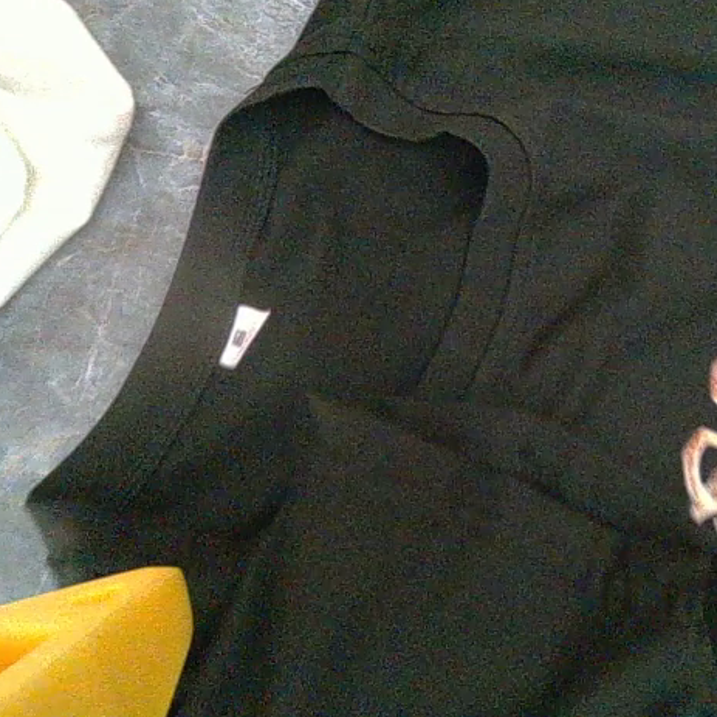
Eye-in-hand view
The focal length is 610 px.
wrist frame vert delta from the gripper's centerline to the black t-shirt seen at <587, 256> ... up: 1.5 centimetres
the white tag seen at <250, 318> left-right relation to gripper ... left
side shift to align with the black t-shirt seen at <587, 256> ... right: 4.6 centimetres
